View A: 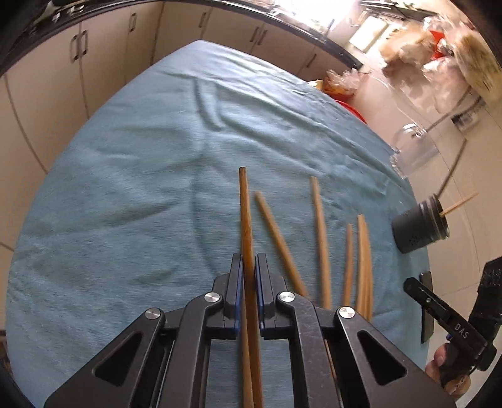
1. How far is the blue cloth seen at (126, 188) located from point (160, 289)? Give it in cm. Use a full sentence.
The distance of the blue cloth seen at (126, 188) from point (160, 289) is about 8.5cm.
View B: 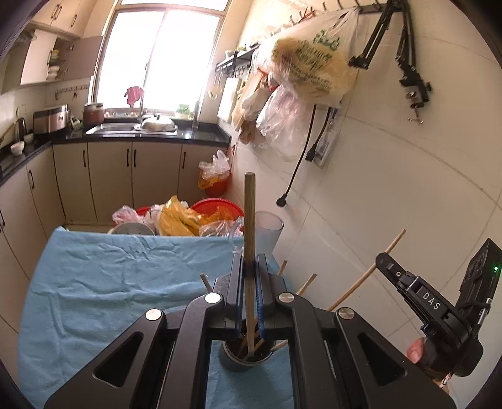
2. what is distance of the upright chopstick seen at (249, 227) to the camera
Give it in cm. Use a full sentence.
The camera is separated from the upright chopstick seen at (249, 227) by 11.3cm.
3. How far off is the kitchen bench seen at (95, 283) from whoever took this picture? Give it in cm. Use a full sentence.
The kitchen bench seen at (95, 283) lies at roughly 31.2cm from the camera.
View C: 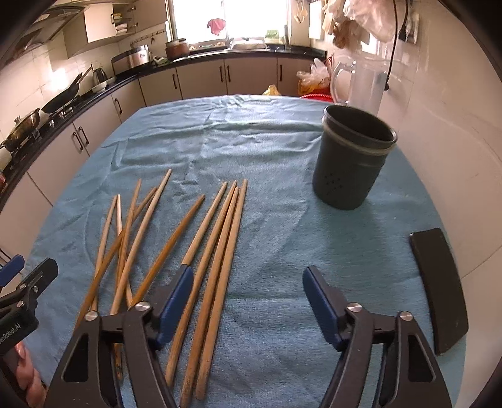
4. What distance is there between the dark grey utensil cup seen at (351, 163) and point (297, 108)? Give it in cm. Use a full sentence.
The direct distance between the dark grey utensil cup seen at (351, 163) and point (297, 108) works out to 31.4cm.
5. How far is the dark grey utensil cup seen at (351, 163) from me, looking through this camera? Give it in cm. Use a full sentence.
Relative to the camera, the dark grey utensil cup seen at (351, 163) sits at a depth of 16.1cm.
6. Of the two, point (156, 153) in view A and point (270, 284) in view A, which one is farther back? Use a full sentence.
Comparing how far point (156, 153) in view A and point (270, 284) in view A are from the camera, the farther is point (156, 153) in view A.
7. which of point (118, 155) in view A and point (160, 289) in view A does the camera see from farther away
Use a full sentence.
Between point (118, 155) in view A and point (160, 289) in view A, the greater distance from the camera belongs to point (118, 155) in view A.
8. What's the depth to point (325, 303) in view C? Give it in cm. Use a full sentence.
From where the picture was taken, point (325, 303) in view C is about 7.9cm away.
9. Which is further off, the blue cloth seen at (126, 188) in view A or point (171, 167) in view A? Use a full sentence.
Depth comparison of the blue cloth seen at (126, 188) in view A and point (171, 167) in view A: the farther is point (171, 167) in view A.
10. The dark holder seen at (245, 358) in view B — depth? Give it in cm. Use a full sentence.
Along the camera's viewing axis, the dark holder seen at (245, 358) in view B is 21.9cm out.
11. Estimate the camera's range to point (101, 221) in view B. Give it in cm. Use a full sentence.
Point (101, 221) in view B sits 128.4cm from the camera.
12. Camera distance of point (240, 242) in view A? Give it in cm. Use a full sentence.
The camera is separated from point (240, 242) in view A by 15.7cm.
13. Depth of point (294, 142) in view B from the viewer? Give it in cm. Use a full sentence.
Point (294, 142) in view B has a depth from the camera of 60.1cm.
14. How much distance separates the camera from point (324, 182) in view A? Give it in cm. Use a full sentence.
Relative to the camera, point (324, 182) in view A sits at a depth of 23.7cm.
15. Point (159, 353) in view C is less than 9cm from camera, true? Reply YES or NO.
NO
